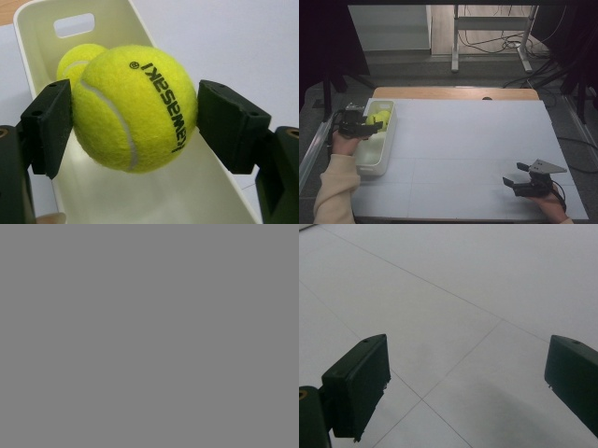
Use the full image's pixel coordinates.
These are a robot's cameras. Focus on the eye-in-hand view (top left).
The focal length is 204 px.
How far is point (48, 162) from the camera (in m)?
0.074
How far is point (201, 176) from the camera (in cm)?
15.0
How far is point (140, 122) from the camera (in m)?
0.082
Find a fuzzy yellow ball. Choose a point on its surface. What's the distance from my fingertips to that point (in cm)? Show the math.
Where the fingertips would meet: pixel (130, 103), depth ≈ 10.8 cm
Fuzzy yellow ball: pixel (135, 107), depth ≈ 8.2 cm
Forward = object depth − fingertip depth = 8.2 − 10.8 = -2.6 cm
Right of the fingertips ≈ 0.1 cm
Down from the fingertips ≈ 0.3 cm
Distance = √(forward² + right² + down²) = √((-2.6)² + 0.1² + 0.3²) = 2.6 cm
